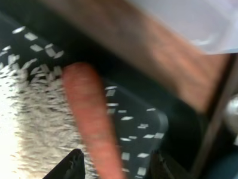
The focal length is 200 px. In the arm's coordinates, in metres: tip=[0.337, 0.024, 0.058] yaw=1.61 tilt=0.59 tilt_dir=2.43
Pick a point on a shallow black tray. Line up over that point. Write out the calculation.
Shallow black tray: pixel (153, 118)
Spot straight below the gripper: (89, 136)
Gap right in the image ≈ 0.069 m
Gap up in the image ≈ 0.003 m
Image right, in the arm's axes = (cos(yaw), sin(yaw)) = (cos(1.61), sin(1.61)) = (-0.039, 0.999)
Image up, in the arm's axes = (-sin(yaw), cos(yaw)) = (-0.999, -0.039)
Move = gap right * image right + gap up * image up = 0.069 * (-0.039, 0.999) + 0.003 * (-0.999, -0.039) = (-0.006, 0.069) m
Target = tip + move = (0.337, 0.024) + (-0.006, 0.069) = (0.331, 0.093) m
Length of the move = sqrt((-0.006)^2 + 0.069^2) = 0.069 m
Lined up before the move (within 0.02 m)? 0.069 >= 0.02, so no
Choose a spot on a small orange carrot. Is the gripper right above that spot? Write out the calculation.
Small orange carrot: pixel (94, 125)
Spot straight below the gripper: (89, 136)
Gap right in the image ≈ 0.002 m
Gap up in the image ≈ 0.008 m
Image right, in the arm's axes = (cos(yaw), sin(yaw)) = (cos(1.61), sin(1.61)) = (-0.039, 0.999)
Image up, in the arm's axes = (-sin(yaw), cos(yaw)) = (-0.999, -0.039)
Move = gap right * image right + gap up * image up = 0.002 * (-0.039, 0.999) + 0.008 * (-0.999, -0.039) = (-0.008, 0.002) m
Target = tip + move = (0.337, 0.024) + (-0.008, 0.002) = (0.329, 0.026) m
Length of the move = sqrt((-0.008)^2 + 0.002^2) = 0.008 m
Lined up (within 0.02 m)? 0.008 < 0.02, so yes
